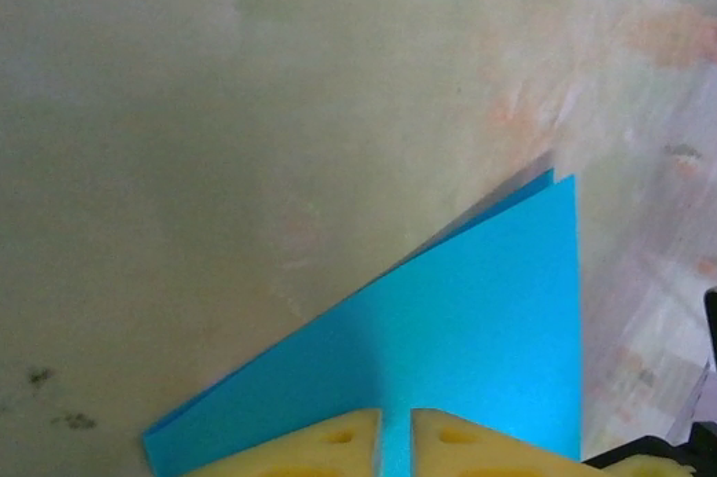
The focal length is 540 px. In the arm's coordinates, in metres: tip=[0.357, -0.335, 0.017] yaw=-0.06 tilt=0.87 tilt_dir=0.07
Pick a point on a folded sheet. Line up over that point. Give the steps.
Folded sheet: pixel (485, 316)
Where the gripper would land: (389, 397)
Offset right in the image ≈ 0.030 m
Offset up in the image ≈ 0.003 m
Image right, in the arm's axes = (cos(yaw), sin(yaw)) = (cos(-0.06), sin(-0.06)) = (0.998, -0.060)
Image up, in the arm's axes = (-sin(yaw), cos(yaw)) = (0.060, 0.998)
Move = offset right × image right + offset up × image up = 0.030 × (0.998, -0.060) + 0.003 × (0.060, 0.998) = (0.030, 0.001) m
New position = tip + move = (0.357, -0.335) + (0.030, 0.001) = (0.387, -0.334) m
Length of the move = √(0.030² + 0.001²) = 0.030 m
Lined up before moving (within 0.02 m)? 0.030 ≥ 0.02, so no
